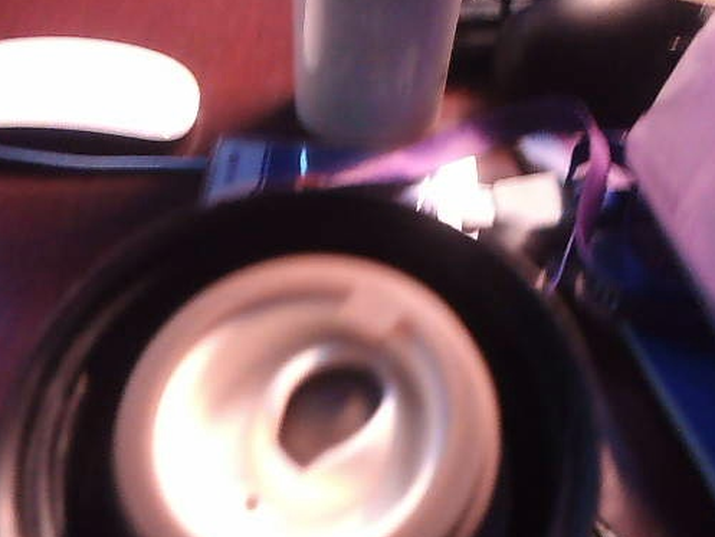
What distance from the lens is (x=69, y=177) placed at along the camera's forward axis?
0.839 feet

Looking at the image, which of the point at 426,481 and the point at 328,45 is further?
the point at 328,45

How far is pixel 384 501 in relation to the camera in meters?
0.065

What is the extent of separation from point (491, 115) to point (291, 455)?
0.739 feet

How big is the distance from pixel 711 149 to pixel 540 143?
0.088m

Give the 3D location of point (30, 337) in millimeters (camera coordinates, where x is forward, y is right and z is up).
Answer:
(205, -99, -21)

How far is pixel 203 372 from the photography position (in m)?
0.074

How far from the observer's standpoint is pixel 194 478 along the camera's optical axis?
0.218ft

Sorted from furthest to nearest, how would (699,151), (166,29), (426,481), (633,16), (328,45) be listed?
(166,29), (633,16), (328,45), (699,151), (426,481)

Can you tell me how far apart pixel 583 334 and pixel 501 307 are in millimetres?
152

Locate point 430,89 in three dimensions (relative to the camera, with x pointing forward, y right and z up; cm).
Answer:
(26.5, 3.0, 7.3)

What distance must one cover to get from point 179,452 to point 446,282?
0.124 ft

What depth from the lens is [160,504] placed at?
0.210 feet

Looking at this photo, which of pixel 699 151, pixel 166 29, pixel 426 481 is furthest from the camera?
pixel 166 29

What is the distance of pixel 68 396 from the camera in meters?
0.076

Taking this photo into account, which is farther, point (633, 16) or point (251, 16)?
point (251, 16)

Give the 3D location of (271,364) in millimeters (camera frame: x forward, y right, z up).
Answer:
(75, -10, -11)

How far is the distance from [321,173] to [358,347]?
19.0 cm

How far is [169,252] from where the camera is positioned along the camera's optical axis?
81mm

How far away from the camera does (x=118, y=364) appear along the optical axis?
0.080 m

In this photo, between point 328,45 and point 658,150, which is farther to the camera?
point 328,45

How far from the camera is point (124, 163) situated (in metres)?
0.262
